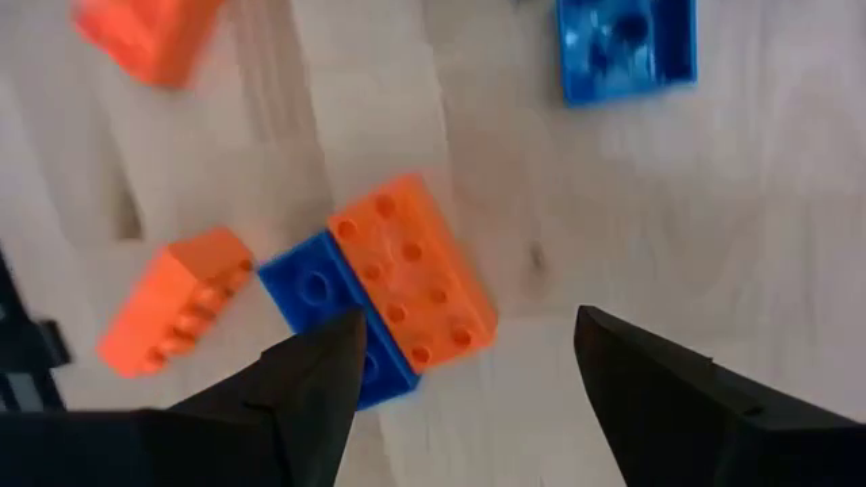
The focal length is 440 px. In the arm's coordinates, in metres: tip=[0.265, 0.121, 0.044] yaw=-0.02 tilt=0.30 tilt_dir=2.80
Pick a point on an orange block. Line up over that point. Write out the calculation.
Orange block: at (413, 269)
Where the gripper would land: (506, 260)
Error right in the image ≈ -0.027 m
Error up in the image ≈ 0.001 m
Image right, in the arm's axes = (cos(yaw), sin(yaw)) = (cos(-0.02), sin(-0.02)) = (1.000, -0.020)
Image up, in the arm's axes = (-sin(yaw), cos(yaw)) = (0.020, 1.000)
Move = error right · image right + error up · image up = -0.027 · (1.000, -0.020) + 0.001 · (0.020, 1.000) = (-0.027, 0.002) m
Target = tip + move = (0.265, 0.121) + (-0.027, 0.002) = (0.238, 0.123) m
Length of the move = √((-0.027)² + 0.002²) = 0.027 m
Lined up already (within 0.02 m)? 0.027 ≥ 0.02, so no
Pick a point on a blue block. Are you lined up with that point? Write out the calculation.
Blue block: at (314, 291)
Where the gripper would land: (506, 260)
Error right in the image ≈ -0.062 m
Error up in the image ≈ -0.009 m
Image right, in the arm's axes = (cos(yaw), sin(yaw)) = (cos(-0.02), sin(-0.02)) = (1.000, -0.020)
Image up, in the arm's axes = (-sin(yaw), cos(yaw)) = (0.020, 1.000)
Move = error right · image right + error up · image up = -0.062 · (1.000, -0.020) + (-0.009) · (0.020, 1.000) = (-0.062, -0.008) m
Target = tip + move = (0.265, 0.121) + (-0.062, -0.008) = (0.203, 0.113) m
Length of the move = √((-0.062)² + (-0.008)²) = 0.063 m
Lined up (within 0.02 m)? 0.063 ≥ 0.02, so no
